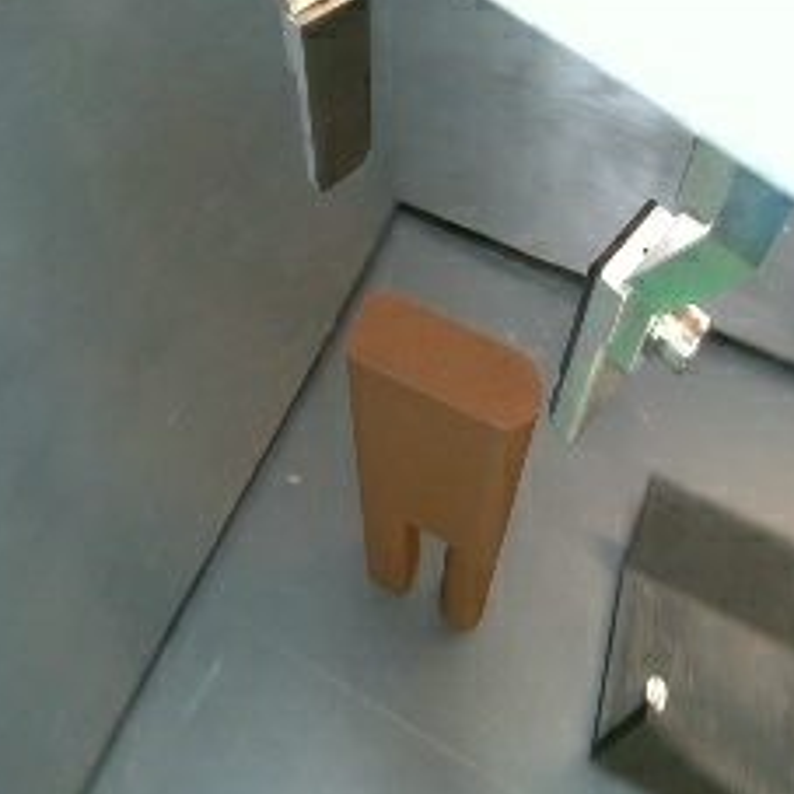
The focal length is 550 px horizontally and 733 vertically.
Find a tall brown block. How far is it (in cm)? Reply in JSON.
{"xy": [445, 414], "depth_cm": 17.2}
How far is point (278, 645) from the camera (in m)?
0.282
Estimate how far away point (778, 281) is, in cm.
35.3
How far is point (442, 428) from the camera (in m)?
0.178
